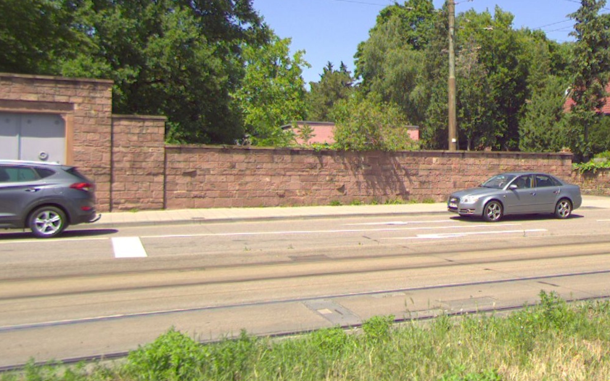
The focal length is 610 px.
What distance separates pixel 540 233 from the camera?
518 inches

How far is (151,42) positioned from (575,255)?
91.8 feet

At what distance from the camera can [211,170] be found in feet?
67.6

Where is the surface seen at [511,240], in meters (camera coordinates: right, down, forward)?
(4.24, 1.02, 12.04)

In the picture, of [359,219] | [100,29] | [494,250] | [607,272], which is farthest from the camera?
[100,29]

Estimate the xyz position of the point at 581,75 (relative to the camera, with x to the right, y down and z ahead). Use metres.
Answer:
(15.58, -6.22, 31.93)

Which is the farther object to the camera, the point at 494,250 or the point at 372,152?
the point at 372,152

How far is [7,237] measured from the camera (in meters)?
14.3

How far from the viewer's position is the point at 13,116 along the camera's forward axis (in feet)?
63.2

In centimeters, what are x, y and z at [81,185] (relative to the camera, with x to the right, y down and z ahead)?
(-480, -14, 1451)

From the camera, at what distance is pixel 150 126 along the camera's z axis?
2005cm

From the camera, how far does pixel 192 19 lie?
3562cm

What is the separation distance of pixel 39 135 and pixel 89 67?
13.3m

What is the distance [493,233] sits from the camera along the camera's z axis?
46.1 ft

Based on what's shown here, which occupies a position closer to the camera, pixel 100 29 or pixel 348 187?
pixel 348 187

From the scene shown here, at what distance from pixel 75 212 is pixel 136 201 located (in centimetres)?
543

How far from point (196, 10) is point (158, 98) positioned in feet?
19.4

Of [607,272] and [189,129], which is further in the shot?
[189,129]

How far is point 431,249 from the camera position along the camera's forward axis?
1116 cm

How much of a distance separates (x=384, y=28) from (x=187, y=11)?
66.6 ft

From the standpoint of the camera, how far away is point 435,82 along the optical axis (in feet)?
143

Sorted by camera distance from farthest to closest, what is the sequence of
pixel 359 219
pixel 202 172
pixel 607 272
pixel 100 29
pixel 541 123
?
pixel 541 123 → pixel 100 29 → pixel 202 172 → pixel 359 219 → pixel 607 272

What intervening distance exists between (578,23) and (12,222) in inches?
1161
